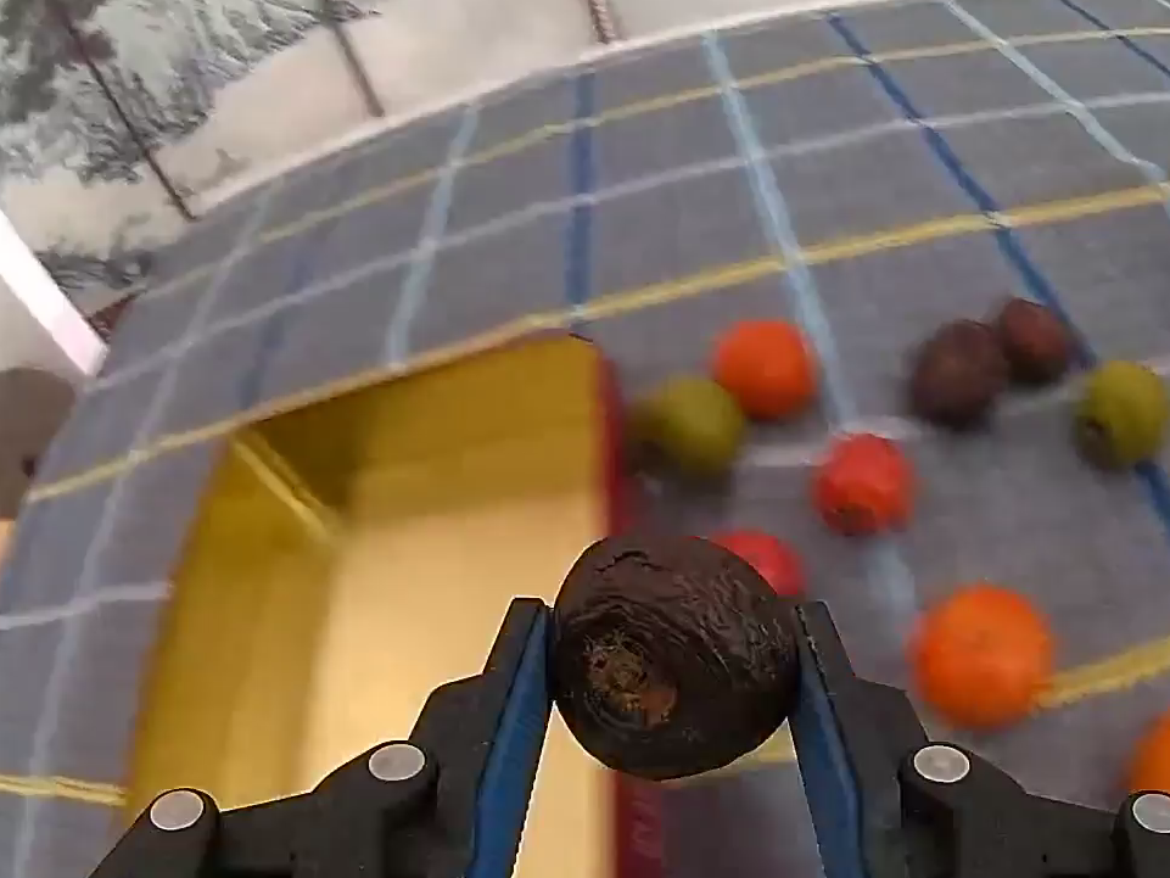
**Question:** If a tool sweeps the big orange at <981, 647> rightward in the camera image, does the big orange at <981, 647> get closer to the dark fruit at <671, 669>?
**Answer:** no

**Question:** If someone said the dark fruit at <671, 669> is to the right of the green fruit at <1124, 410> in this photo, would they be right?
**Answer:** no

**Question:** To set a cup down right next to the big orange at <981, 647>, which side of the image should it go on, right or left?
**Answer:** right

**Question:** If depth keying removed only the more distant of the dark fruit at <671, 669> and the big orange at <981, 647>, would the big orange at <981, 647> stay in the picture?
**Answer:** no

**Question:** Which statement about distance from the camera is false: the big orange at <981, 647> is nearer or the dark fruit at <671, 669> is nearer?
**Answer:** the big orange is nearer

